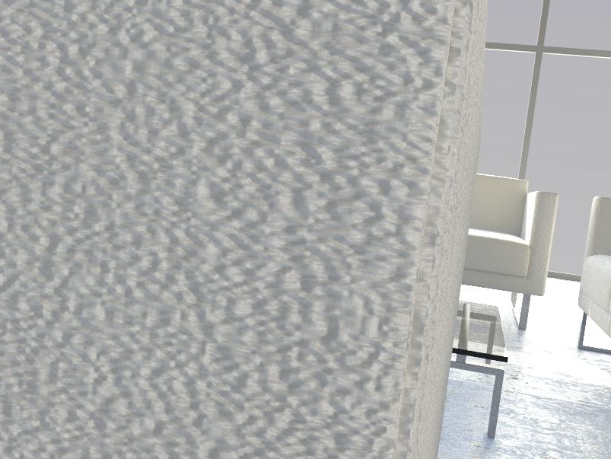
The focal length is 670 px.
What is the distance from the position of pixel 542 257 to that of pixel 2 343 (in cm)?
284

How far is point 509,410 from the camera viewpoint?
1.69m

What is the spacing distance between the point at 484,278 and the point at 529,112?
2764 mm

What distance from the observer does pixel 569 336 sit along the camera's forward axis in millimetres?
2812

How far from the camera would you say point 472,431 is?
150cm

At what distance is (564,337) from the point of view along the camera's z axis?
2782mm

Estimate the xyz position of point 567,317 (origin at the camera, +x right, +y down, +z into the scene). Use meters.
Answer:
(1.30, 0.44, 3.35)

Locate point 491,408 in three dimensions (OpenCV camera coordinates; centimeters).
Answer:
(41, 39, 148)

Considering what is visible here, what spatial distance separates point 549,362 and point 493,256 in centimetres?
65

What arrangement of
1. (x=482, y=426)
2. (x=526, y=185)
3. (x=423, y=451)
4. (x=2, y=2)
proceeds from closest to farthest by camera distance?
(x=2, y=2) → (x=423, y=451) → (x=482, y=426) → (x=526, y=185)

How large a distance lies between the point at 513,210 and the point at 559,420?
1875 mm

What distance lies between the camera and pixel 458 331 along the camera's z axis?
165cm

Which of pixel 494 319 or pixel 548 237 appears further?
pixel 548 237

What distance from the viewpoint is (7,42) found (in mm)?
178

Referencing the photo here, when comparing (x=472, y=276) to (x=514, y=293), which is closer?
(x=472, y=276)

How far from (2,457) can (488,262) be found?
9.19ft

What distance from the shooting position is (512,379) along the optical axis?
2.00 meters

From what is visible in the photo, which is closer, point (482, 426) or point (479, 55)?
point (479, 55)

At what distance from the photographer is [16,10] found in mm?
177

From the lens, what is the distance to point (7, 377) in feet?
0.60

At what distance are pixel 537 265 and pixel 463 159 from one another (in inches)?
109

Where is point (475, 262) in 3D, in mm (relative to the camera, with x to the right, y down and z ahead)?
(723, 139, 2862)

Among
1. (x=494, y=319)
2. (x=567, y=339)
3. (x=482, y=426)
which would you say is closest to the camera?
(x=482, y=426)
